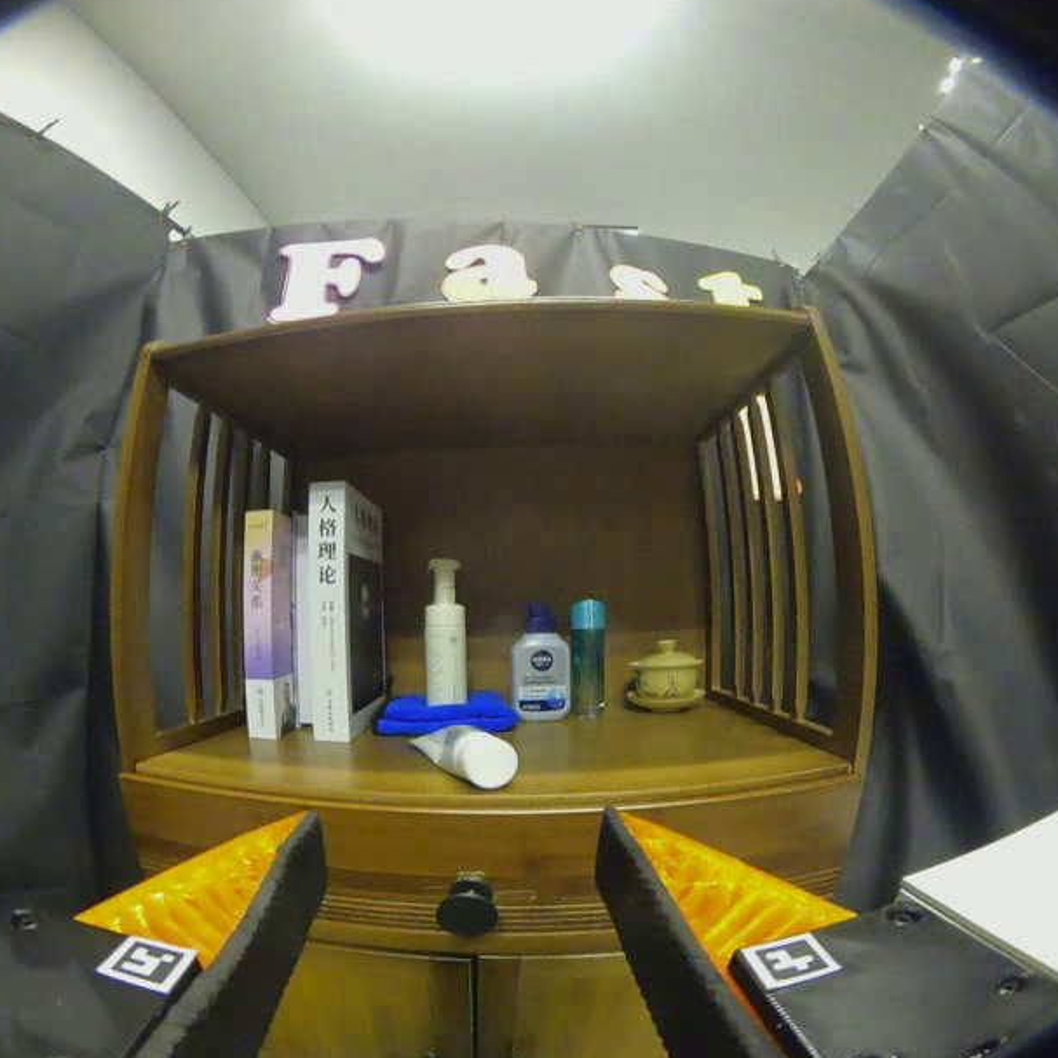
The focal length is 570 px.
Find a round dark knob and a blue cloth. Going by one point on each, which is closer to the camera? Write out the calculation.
Round dark knob: pixel (467, 907), depth ≈ 30.7 cm
Blue cloth: pixel (413, 718), depth ≈ 53.1 cm
Comparison: 30.7 < 53.1
Closer: round dark knob
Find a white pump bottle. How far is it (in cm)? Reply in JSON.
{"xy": [445, 614], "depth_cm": 60.1}
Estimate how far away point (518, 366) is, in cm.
47.3
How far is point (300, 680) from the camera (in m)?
0.532
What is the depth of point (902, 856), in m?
0.792
